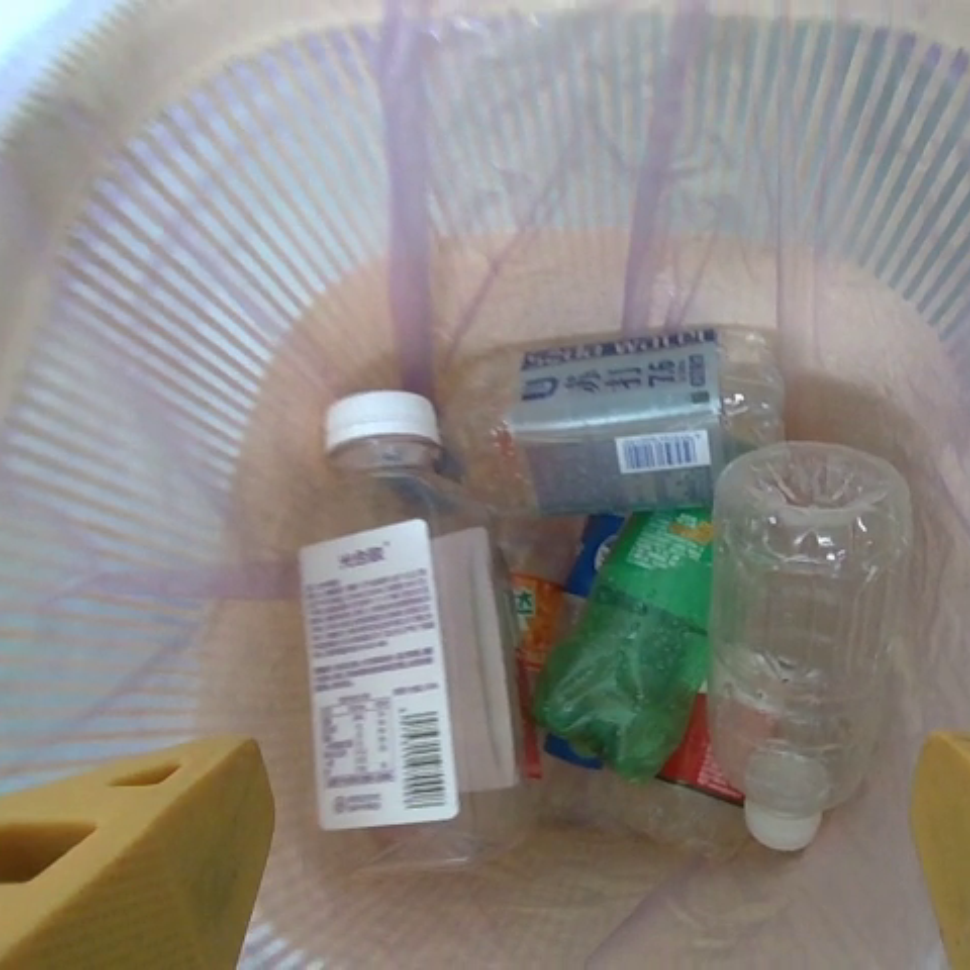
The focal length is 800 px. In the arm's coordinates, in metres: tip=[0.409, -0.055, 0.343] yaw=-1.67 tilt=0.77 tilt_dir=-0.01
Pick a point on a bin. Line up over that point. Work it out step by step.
Bin: at (180, 304)
Going straight down, the gripper lands at: (640, 748)
Offset right in the picture: about -0.116 m
Offset up in the picture: about 0.115 m
Picture right, in the arm's axes = (cos(yaw), sin(yaw)) = (cos(-1.67), sin(-1.67)) = (-0.099, -0.995)
Picture up, in the arm's axes = (-sin(yaw), cos(yaw)) = (0.995, -0.099)
Move = offset right * picture right + offset up * picture up = -0.116 * (-0.099, -0.995) + 0.115 * (0.995, -0.099) = (0.126, 0.104) m
Target = tip + move = (0.409, -0.055) + (0.126, 0.104) = (0.535, 0.049) m
Length of the move = sqrt(0.126^2 + 0.104^2) = 0.163 m
Lined up to begin with (within 0.02 m)? 0.163 >= 0.02, so no
